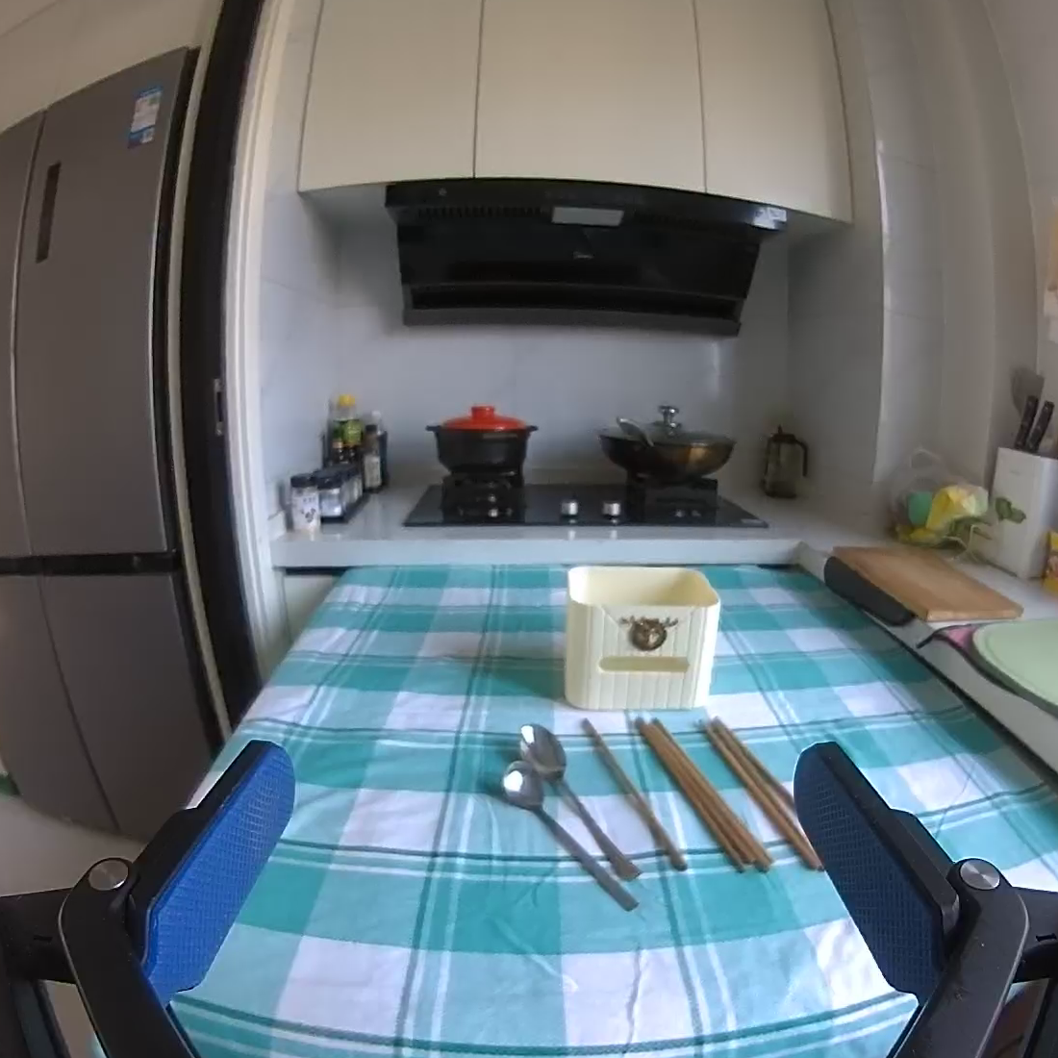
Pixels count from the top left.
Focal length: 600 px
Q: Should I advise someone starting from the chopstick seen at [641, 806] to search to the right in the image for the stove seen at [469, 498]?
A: No
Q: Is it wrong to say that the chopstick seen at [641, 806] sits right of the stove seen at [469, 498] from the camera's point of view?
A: No
